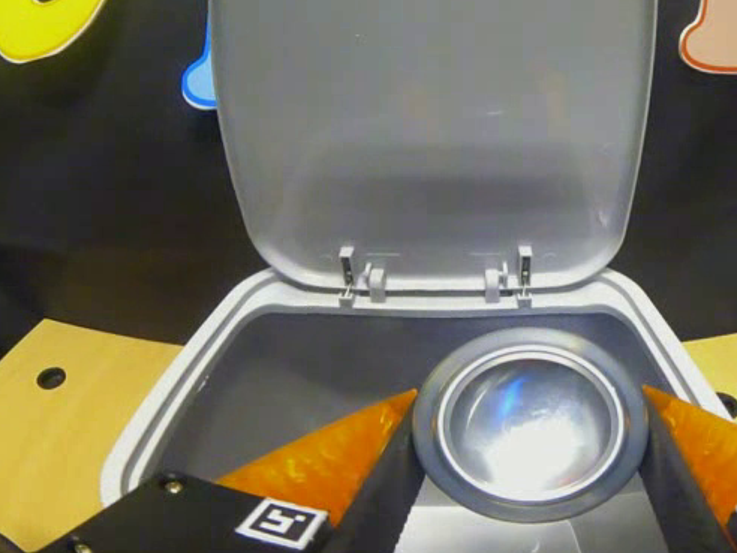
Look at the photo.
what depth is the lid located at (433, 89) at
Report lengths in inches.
7.0 inches.
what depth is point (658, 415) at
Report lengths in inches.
4.5 inches.
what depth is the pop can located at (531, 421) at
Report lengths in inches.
4.8 inches.
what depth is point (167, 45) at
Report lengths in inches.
16.3 inches.
